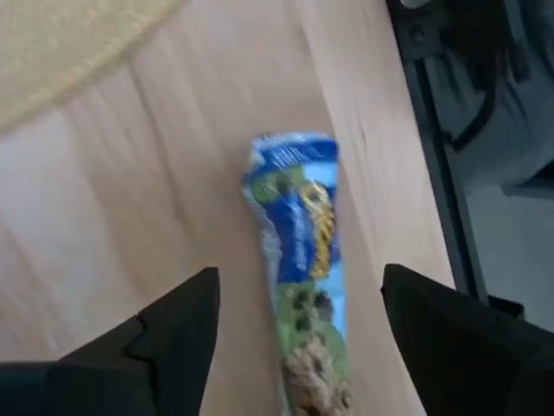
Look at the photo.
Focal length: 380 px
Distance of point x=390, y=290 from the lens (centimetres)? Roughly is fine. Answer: 10
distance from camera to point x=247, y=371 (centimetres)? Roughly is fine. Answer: 14
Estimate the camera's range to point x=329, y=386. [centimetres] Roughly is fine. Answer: 13
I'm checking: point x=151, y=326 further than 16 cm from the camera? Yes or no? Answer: no
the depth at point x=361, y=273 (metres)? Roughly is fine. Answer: 0.16
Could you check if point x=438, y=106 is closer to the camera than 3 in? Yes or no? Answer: no
